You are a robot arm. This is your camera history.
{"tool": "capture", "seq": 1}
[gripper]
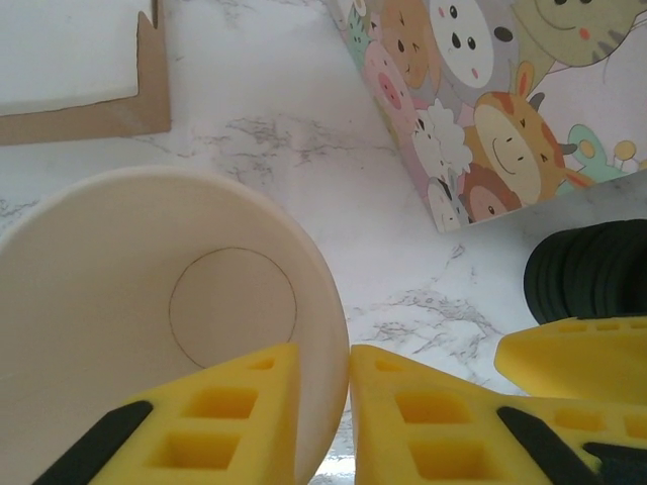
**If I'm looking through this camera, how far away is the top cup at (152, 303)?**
5.8 inches

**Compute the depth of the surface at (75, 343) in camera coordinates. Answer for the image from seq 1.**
4.7 inches

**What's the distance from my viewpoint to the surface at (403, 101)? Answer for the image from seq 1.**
10.4 inches

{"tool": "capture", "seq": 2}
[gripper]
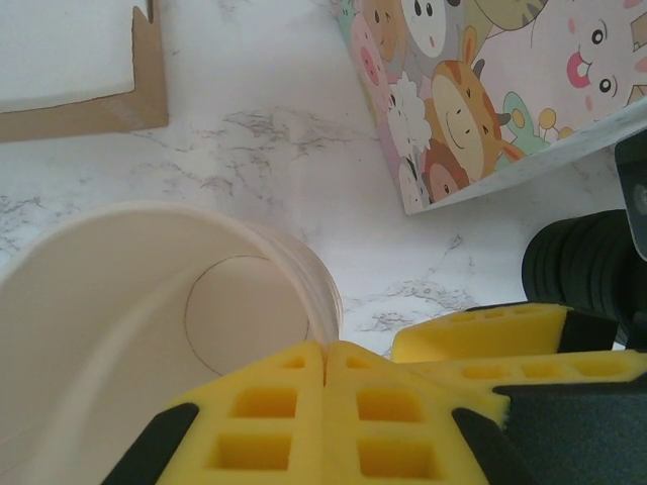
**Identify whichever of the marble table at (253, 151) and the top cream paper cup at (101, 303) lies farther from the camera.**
the marble table

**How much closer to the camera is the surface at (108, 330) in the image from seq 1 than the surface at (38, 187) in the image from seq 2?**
6.5 inches

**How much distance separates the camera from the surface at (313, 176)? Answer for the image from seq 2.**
12.1 inches

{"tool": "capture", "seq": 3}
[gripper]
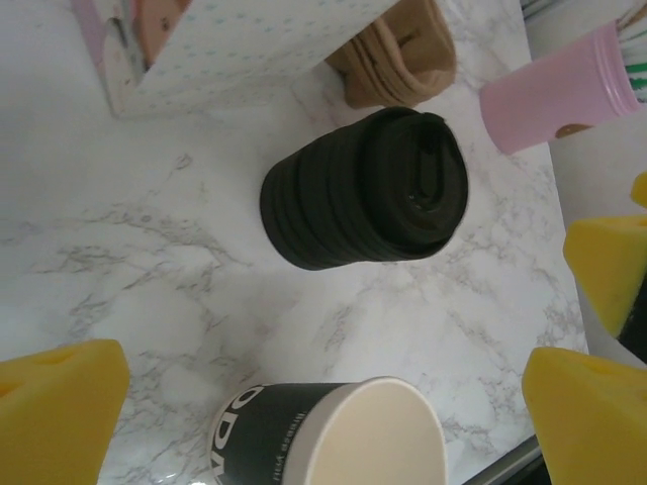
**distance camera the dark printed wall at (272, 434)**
6.7 inches

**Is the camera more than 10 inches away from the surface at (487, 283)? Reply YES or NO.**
YES

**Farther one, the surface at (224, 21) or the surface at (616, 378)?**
the surface at (224, 21)

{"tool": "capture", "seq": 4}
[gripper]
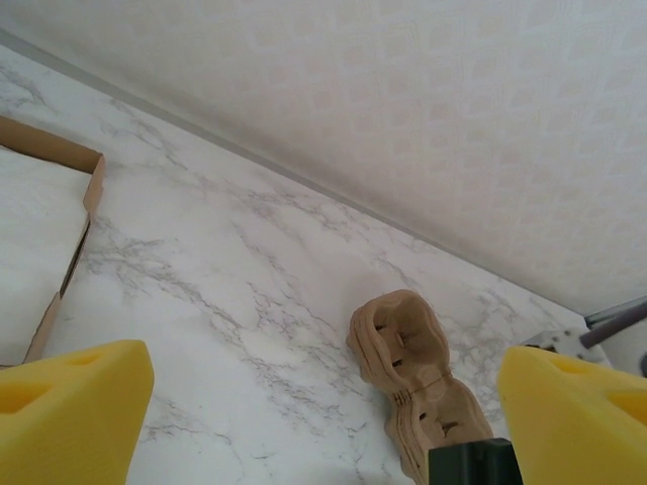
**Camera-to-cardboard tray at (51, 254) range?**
13.6 inches

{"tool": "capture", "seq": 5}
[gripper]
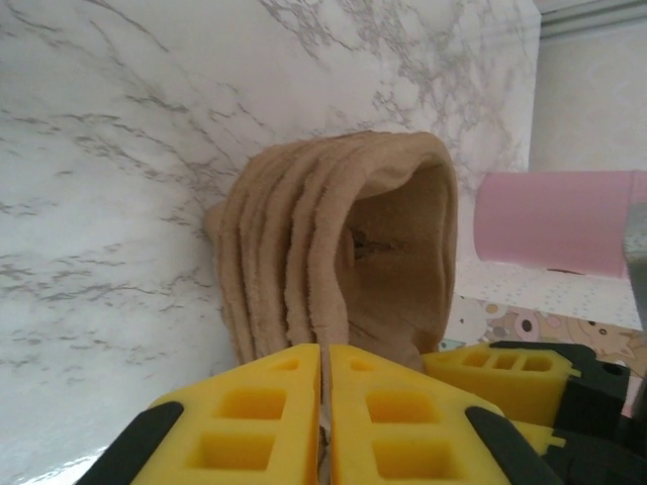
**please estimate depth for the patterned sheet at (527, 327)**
10.9 inches

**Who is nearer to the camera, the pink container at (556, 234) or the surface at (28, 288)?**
the surface at (28, 288)

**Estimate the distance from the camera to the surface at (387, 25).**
10.4 inches

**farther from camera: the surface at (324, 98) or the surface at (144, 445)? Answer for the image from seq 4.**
the surface at (324, 98)

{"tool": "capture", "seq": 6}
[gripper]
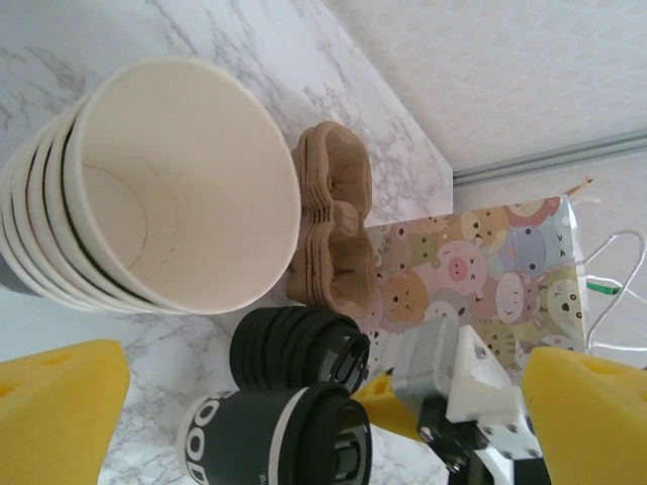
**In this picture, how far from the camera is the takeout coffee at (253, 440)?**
9.3 inches

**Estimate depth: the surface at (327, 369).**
12.8 inches

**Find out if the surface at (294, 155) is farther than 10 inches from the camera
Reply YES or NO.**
YES

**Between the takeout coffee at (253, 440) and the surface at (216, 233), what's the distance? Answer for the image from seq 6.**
5.2 inches

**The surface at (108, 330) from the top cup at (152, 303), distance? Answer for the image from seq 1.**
0.8 inches

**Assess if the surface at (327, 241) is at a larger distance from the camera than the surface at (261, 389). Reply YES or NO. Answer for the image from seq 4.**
YES

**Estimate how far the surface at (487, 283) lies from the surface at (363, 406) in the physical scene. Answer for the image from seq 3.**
13.3 inches

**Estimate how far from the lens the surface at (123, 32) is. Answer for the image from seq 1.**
11.0 inches

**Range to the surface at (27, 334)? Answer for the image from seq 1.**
4.2 inches

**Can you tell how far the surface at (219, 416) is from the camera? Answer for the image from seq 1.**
2.8 inches

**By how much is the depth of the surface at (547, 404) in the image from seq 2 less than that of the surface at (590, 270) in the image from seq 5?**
12.3 inches

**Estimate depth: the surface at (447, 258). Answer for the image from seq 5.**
7.2 inches

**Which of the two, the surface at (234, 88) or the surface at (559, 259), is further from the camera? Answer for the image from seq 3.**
the surface at (559, 259)

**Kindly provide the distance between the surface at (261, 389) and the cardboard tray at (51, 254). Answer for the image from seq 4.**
9.2 inches

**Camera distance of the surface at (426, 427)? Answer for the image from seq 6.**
6.3 inches

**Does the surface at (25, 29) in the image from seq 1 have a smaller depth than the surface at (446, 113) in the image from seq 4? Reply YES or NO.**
YES

